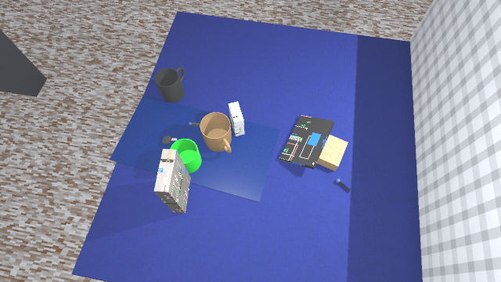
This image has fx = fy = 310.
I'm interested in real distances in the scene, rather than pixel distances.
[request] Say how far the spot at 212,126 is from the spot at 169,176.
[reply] approximately 29.9 centimetres
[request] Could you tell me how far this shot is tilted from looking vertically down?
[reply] approximately 26 deg
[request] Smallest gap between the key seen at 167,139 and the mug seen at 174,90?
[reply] approximately 12.6 centimetres
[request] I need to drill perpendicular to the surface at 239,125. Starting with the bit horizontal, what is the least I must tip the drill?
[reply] approximately 0 deg
